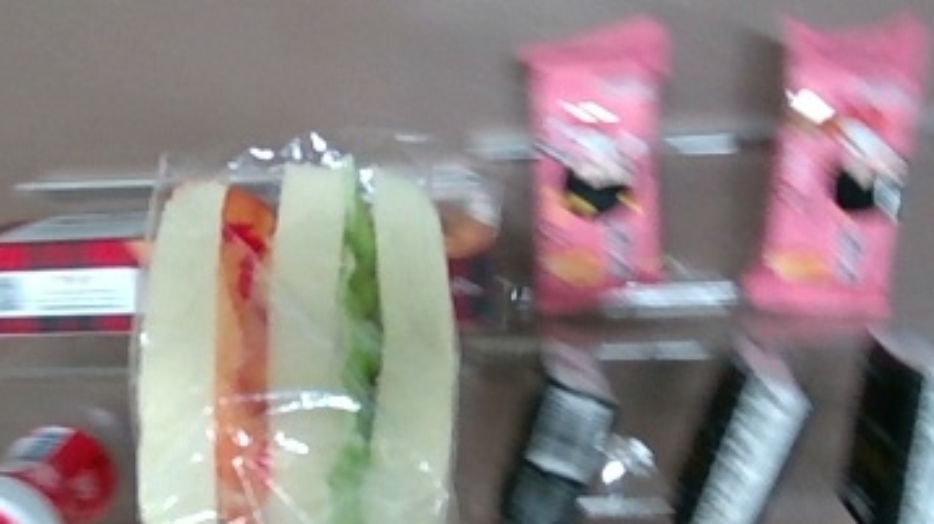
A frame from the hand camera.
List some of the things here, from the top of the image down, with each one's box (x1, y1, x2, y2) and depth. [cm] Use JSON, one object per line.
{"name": "pink snack package", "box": [744, 16, 929, 318], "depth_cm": 41.5}
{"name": "pink snack package", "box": [519, 18, 670, 315], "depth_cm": 42.6}

